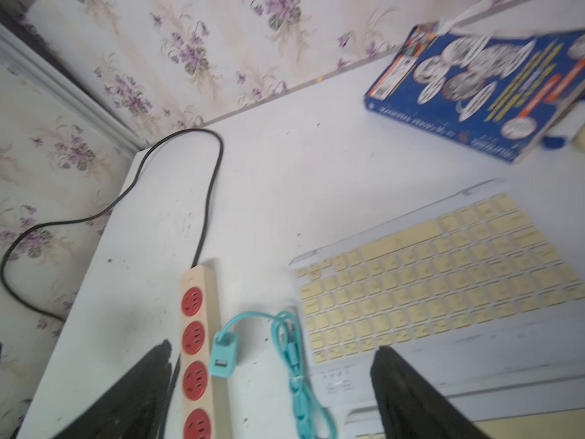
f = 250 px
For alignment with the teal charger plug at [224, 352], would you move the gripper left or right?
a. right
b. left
b

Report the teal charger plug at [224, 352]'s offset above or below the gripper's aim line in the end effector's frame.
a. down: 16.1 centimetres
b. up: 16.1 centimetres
a

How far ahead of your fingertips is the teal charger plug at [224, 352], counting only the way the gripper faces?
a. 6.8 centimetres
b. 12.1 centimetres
b

